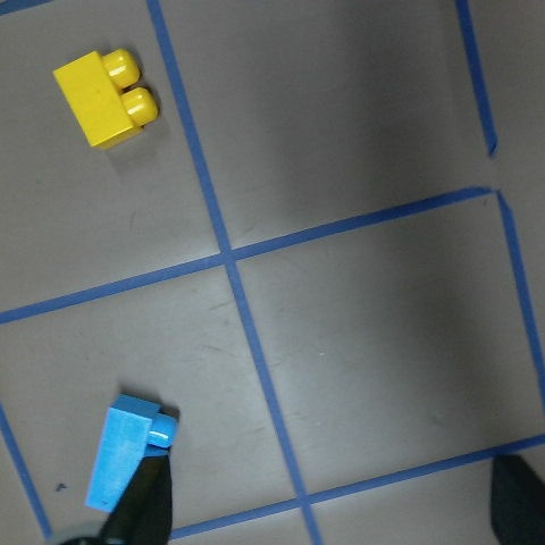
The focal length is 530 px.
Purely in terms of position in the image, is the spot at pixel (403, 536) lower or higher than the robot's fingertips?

lower

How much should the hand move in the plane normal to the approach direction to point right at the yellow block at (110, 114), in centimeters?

left: 15.5 centimeters, then up: 15.2 centimeters

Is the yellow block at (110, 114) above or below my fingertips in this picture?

above

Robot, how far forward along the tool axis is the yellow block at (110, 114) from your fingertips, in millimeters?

roughly 261 millimeters

